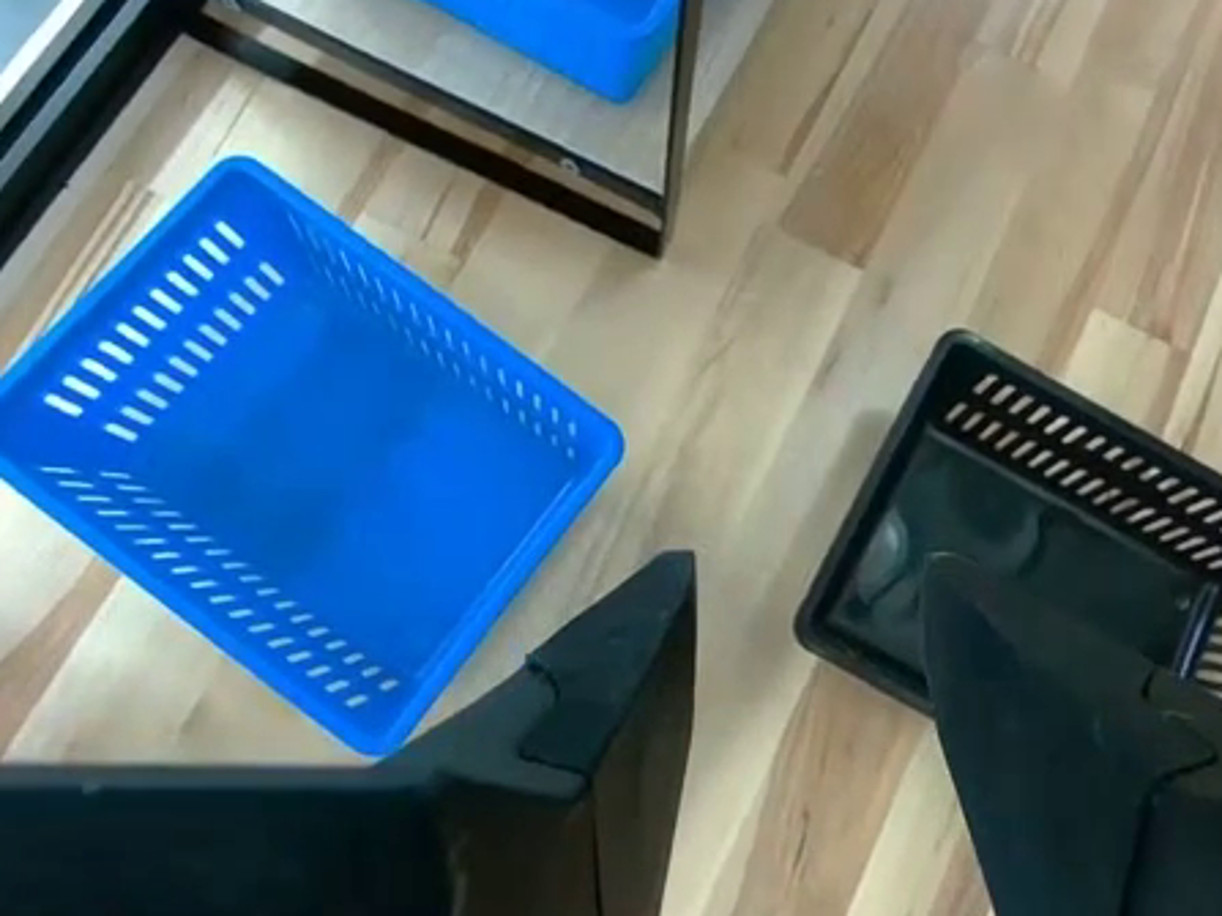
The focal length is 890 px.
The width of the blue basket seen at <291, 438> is 15.3 cm.
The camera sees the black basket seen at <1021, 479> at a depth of 33.4 cm.
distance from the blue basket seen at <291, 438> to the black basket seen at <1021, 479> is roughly 26.4 cm
